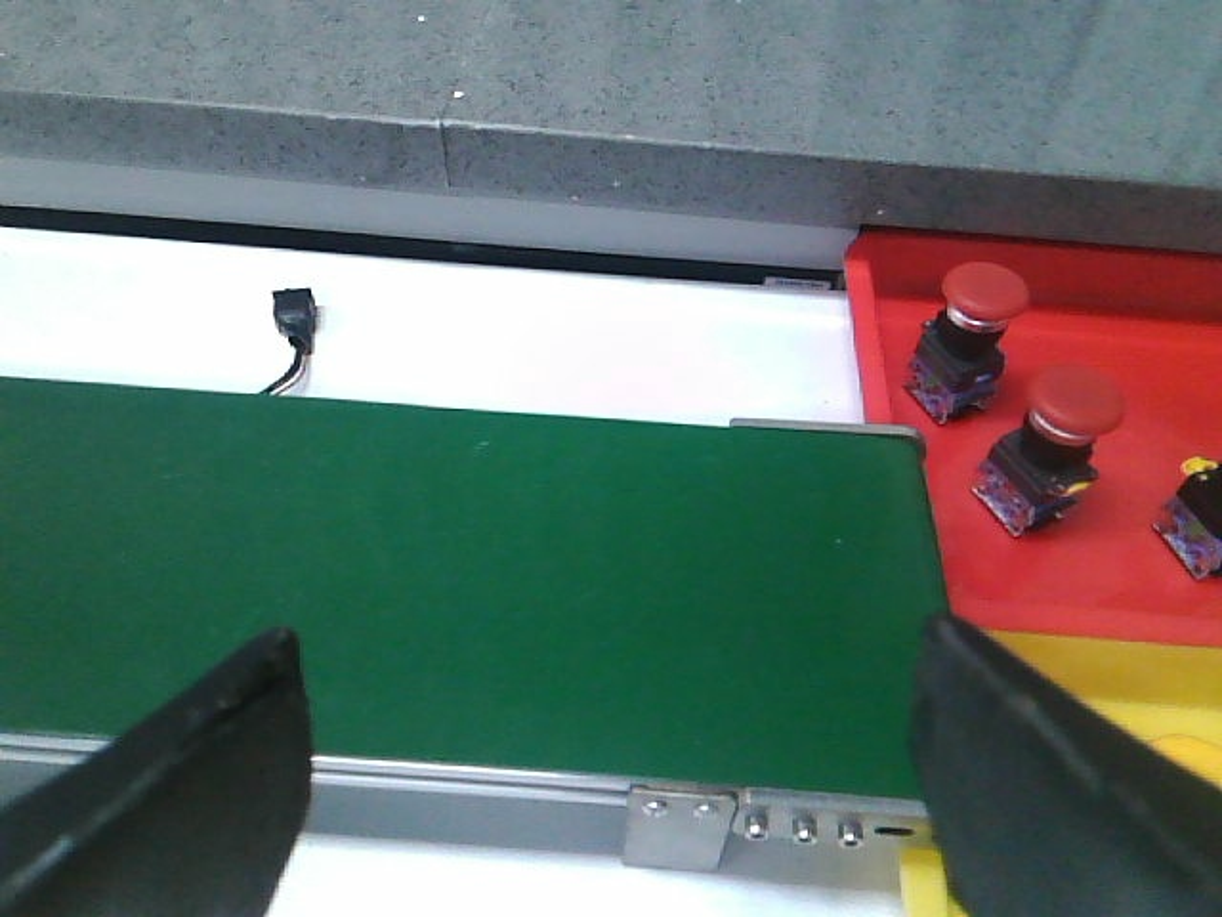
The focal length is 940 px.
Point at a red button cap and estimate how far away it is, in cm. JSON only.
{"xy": [986, 291], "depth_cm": 42.6}
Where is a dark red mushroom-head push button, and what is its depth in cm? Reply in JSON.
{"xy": [957, 363], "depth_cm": 44.9}
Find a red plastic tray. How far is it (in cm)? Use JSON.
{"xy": [1131, 314], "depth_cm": 52.8}
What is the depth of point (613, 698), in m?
0.306
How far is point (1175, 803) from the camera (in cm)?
7.4
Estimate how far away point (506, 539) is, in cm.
34.5
